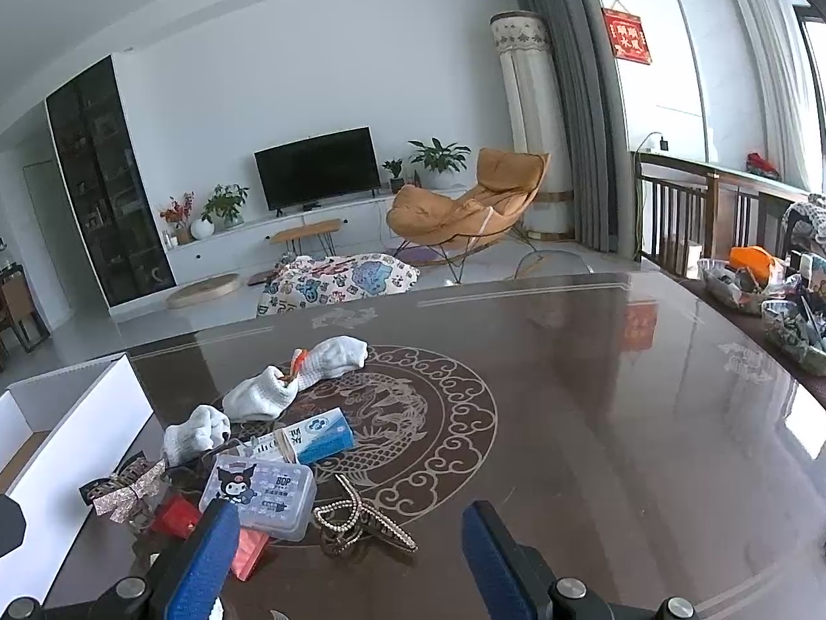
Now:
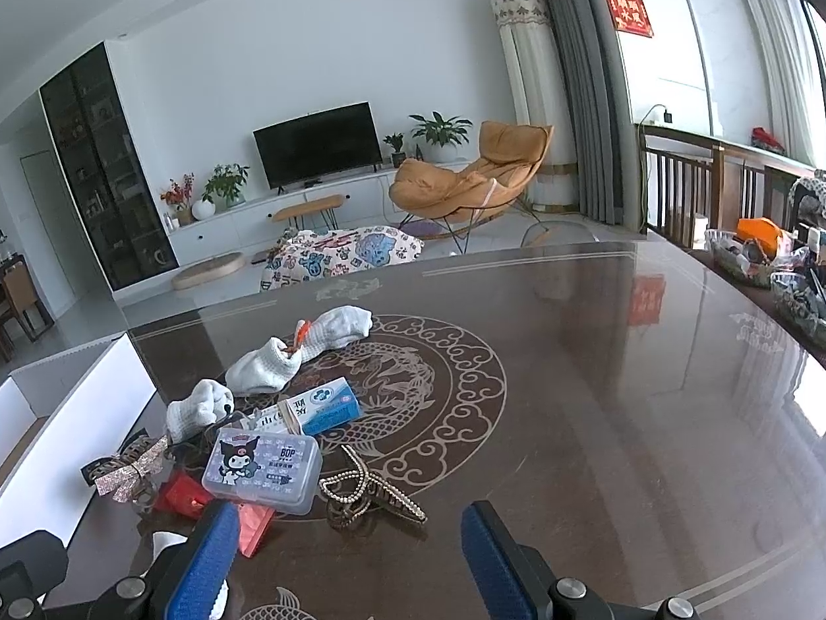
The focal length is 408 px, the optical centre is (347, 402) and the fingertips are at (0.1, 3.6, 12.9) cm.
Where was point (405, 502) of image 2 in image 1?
[397, 531]
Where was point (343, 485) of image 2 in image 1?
[337, 514]
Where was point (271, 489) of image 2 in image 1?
[267, 516]
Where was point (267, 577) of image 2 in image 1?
[261, 600]
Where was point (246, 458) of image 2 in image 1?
[242, 484]
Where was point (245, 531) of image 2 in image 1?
[240, 554]
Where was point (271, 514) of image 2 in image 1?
[266, 540]
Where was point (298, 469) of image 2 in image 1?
[293, 498]
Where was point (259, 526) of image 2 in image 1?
[254, 550]
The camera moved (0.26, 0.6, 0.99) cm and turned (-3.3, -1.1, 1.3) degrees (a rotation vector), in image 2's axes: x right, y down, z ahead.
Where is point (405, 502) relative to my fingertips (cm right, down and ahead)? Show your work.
Same point in image 1: (397, 531)
Lens distortion: small
Without the rotation = (397, 531) rotated by (3.3, 1.1, -1.3) degrees = (407, 505)
Parallax in y = 505 - 502 = 3 px, too small to triangulate
Depth by eye ≈ 28.6 cm
Right of the camera ≈ 4.2 cm
Down from the camera ≈ 7.2 cm
Offset = (right, down, depth) - fingertips = (4.2, 7.2, 28.6) - (0.1, 3.6, 12.9) = (4.1, 3.6, 15.7) cm
Would the fingertips close on that exact spot? no
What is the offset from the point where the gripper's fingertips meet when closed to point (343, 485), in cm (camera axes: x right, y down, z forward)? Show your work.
Same point in image 1: (337, 514)
Lens distortion: small
Without the rotation = (337, 514) rotated by (3.3, 1.1, -1.3) degrees = (347, 489)
Parallax in x = 347 - 343 = 4 px, too small to triangulate
Depth by eye ≈ 34.1 cm
Right of the camera ≈ -0.3 cm
Down from the camera ≈ 7.1 cm
Offset = (right, down, depth) - fingertips = (-0.3, 7.1, 34.1) - (0.1, 3.6, 12.9) = (-0.4, 3.5, 21.2) cm
Would the fingertips close on that exact spot? no
